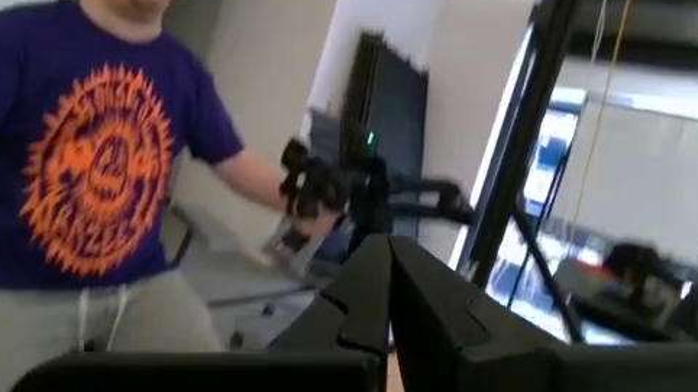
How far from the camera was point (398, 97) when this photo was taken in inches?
136.61

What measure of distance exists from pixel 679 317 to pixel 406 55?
3.338 meters

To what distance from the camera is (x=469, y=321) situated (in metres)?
0.066

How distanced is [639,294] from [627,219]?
2.083m

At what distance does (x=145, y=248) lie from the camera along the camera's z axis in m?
0.824

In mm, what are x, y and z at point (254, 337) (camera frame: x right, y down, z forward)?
(-460, 685, 2314)

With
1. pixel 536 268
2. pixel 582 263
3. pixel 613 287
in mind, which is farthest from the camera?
pixel 582 263

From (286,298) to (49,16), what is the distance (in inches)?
92.15

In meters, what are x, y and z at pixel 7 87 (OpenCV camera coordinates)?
(-0.468, -0.149, 0.631)

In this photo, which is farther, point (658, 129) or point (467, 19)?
point (467, 19)

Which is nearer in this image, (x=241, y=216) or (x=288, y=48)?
(x=288, y=48)

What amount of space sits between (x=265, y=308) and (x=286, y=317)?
0.462 feet

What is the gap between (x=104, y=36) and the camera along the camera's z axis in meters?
0.710

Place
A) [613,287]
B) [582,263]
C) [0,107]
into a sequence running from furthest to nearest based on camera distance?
[582,263], [613,287], [0,107]

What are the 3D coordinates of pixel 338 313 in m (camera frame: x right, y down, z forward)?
(-0.002, 0.017, 0.069)

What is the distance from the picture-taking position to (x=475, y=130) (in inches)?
138.67

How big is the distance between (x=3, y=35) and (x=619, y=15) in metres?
3.539

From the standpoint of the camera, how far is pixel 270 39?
11.228 feet

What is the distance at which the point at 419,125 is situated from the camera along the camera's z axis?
366.1 centimetres

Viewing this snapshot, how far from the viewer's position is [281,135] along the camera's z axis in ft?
10.954

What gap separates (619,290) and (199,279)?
2321 millimetres

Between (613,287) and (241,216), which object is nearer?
(613,287)

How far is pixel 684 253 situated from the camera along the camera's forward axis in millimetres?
2843
